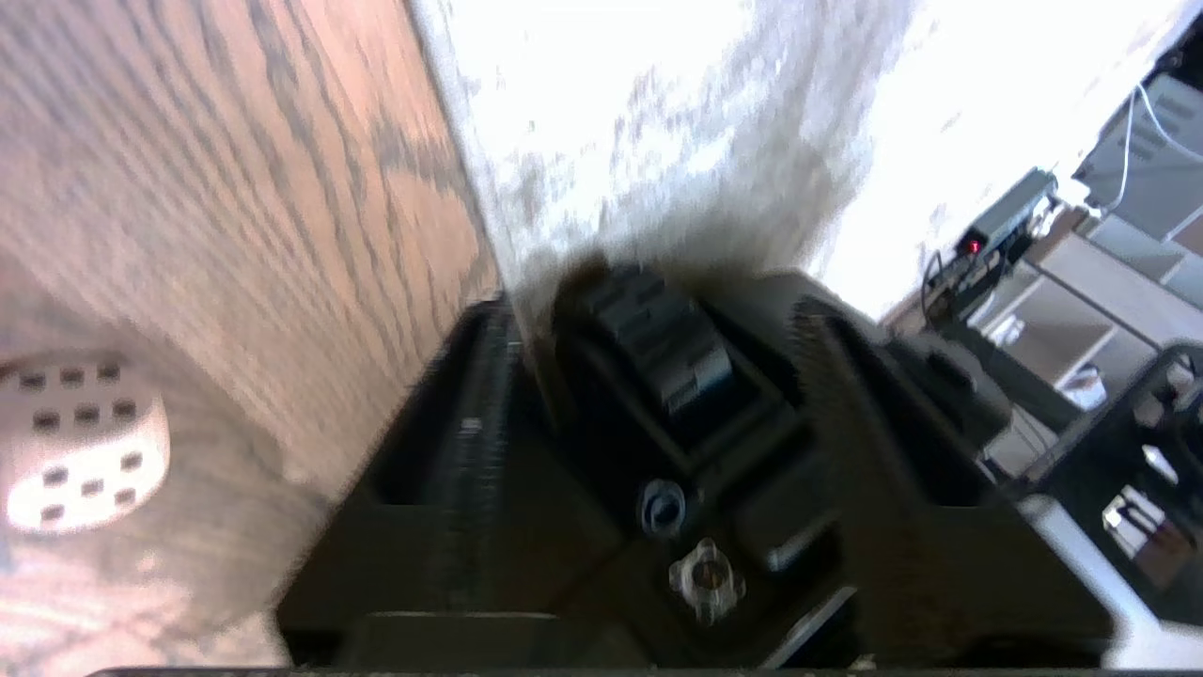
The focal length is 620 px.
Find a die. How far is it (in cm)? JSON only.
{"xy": [80, 442], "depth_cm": 22.9}
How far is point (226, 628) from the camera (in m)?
0.47
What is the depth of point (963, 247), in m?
1.16
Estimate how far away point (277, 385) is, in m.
0.34
